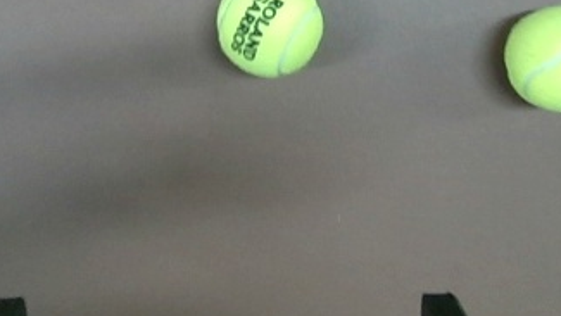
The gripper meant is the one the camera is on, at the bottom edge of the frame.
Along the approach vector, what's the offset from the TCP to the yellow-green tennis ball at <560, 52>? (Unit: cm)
about 24.5cm
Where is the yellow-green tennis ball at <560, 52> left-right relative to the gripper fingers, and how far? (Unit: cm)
right: 18.9cm
